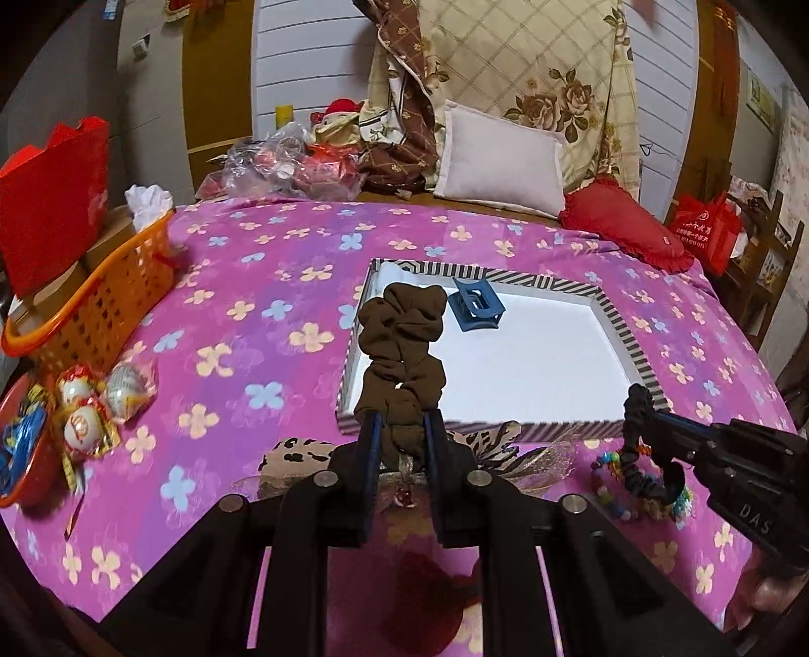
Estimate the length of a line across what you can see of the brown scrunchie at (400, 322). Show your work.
True size: about 3.5 cm
Opposite edges: (364, 375), (444, 378)
Size in the image = sqrt((444 - 364)^2 + (378 - 375)^2) = 80 px
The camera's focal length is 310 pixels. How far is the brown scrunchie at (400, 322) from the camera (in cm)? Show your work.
Depth = focal length * true size / size in the image = 310 * 3.5 / 80 = 13.6 cm
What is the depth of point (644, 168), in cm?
84.4
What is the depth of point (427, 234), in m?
0.537
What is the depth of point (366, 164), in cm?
77.1
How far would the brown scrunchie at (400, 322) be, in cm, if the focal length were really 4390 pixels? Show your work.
Depth = focal length * true size / size in the image = 4390 * 3.5 / 80 = 192.1 cm
